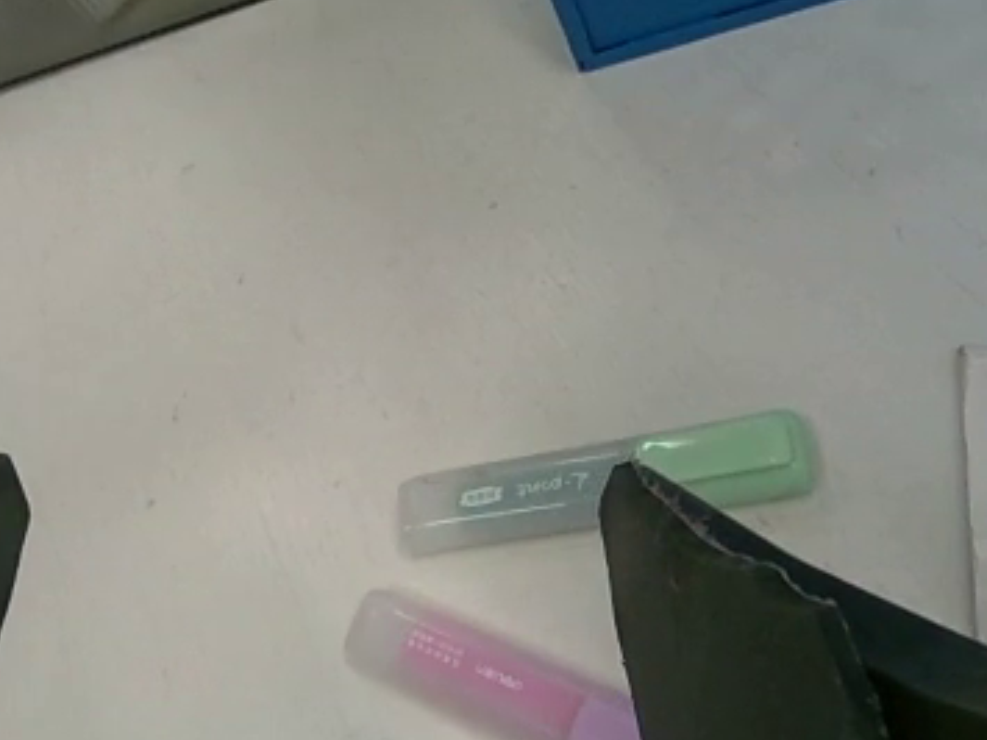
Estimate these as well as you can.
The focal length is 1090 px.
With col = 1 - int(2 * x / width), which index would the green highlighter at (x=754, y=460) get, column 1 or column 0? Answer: Column 0
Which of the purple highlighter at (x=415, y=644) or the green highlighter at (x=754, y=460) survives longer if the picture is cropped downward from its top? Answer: The purple highlighter
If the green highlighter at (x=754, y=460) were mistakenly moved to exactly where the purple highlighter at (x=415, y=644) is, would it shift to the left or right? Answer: Left
